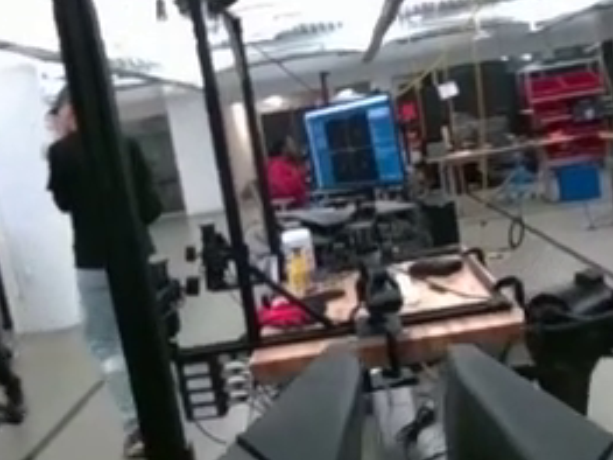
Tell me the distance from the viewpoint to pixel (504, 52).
6.052 meters
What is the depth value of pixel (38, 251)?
5.695 meters
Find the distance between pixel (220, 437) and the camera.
2.338 meters
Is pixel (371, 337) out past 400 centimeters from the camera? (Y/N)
N
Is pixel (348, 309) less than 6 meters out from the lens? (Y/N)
Y
